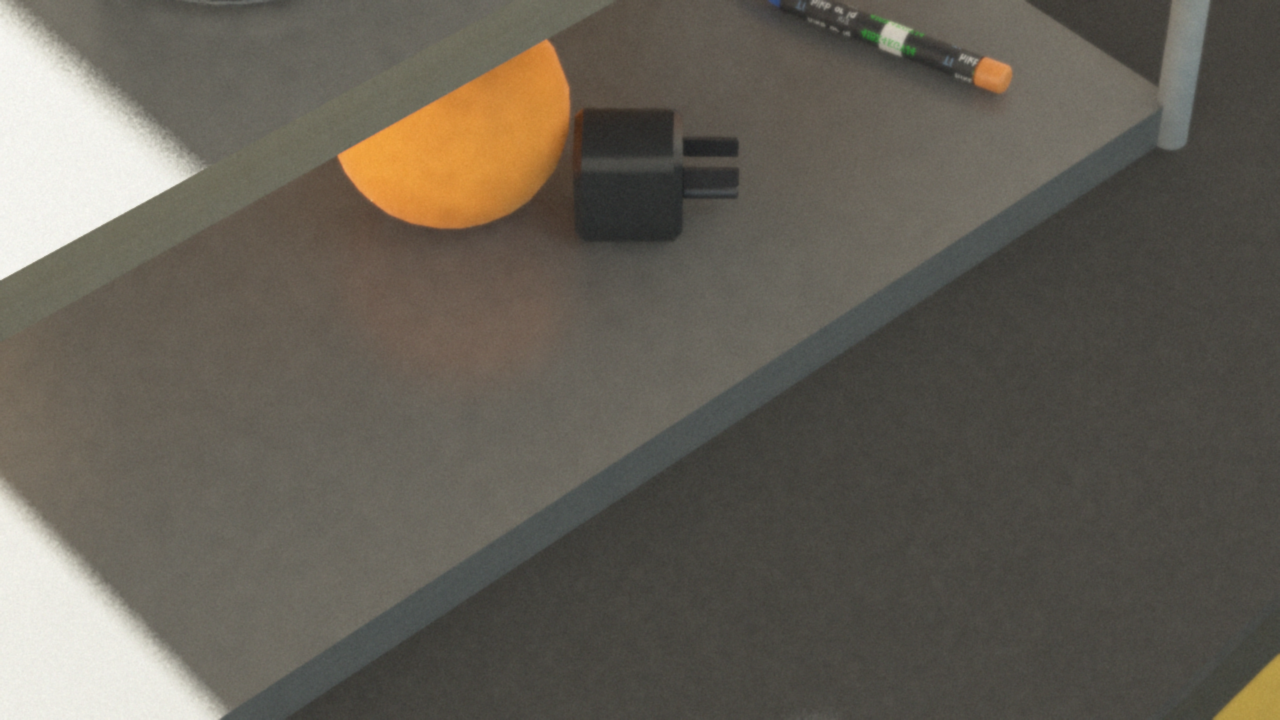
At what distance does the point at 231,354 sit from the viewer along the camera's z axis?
0.808m

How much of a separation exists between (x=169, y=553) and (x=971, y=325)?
23.7 centimetres

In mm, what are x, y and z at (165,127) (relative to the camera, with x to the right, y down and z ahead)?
(-100, -49, 617)

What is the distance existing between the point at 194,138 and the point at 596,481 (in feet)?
0.653

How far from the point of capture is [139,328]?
2.675ft

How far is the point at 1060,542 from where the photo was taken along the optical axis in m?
0.778

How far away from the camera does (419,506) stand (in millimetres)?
768

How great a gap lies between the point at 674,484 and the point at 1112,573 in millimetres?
119

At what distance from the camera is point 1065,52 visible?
894 mm

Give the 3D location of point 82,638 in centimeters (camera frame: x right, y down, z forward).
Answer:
(-14.1, 7.0, 73.9)

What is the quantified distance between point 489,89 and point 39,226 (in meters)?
0.224

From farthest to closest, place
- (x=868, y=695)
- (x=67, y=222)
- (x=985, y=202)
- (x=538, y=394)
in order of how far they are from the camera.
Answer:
(x=985, y=202) > (x=538, y=394) > (x=868, y=695) > (x=67, y=222)

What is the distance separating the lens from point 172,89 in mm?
625

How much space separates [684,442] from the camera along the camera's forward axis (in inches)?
31.38

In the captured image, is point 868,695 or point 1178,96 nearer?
point 868,695

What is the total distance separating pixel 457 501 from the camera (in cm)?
77.0

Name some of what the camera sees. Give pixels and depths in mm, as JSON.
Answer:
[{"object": "plug", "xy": [642, 173], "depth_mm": 813}]

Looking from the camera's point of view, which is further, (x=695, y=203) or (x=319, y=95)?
(x=695, y=203)
